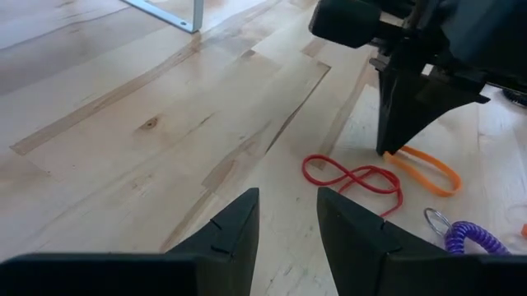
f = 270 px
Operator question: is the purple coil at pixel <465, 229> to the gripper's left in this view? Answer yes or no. No
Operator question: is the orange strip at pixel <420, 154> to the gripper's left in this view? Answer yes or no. No
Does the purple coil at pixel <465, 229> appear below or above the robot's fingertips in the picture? In the picture, the purple coil at pixel <465, 229> is below the robot's fingertips.
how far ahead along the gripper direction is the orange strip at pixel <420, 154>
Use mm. 128 mm along the approach axis.
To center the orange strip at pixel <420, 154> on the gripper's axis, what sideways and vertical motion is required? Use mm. It's 129 mm right and 30 mm down in the gripper's frame.
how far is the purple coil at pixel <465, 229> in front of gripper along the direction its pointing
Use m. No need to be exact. 0.06 m from the fingertips.
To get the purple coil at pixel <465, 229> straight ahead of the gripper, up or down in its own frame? In the gripper frame, the vertical direction toward the purple coil at pixel <465, 229> is down.
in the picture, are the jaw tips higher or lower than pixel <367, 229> In the picture, the jaw tips appear higher than pixel <367, 229>.
